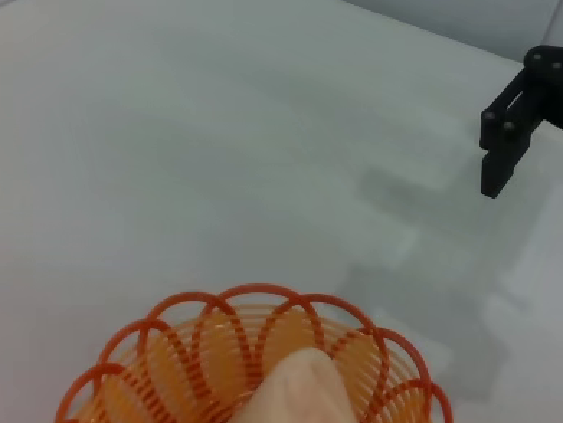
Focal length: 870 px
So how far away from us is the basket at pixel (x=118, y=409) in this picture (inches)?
12.1 in
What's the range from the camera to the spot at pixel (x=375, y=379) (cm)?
36.1 cm
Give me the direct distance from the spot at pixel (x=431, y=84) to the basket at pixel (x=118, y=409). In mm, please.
523 mm
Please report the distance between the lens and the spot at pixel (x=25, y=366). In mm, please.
364 mm
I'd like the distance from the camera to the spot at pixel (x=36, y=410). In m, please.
0.347 m
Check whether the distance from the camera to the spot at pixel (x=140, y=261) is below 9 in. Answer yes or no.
no
